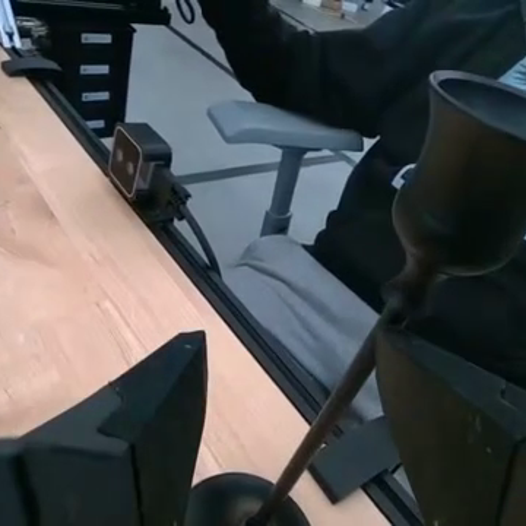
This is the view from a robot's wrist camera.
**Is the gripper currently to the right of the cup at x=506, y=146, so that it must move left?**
Nope.

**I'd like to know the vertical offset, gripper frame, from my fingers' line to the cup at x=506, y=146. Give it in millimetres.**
Up by 47 mm.

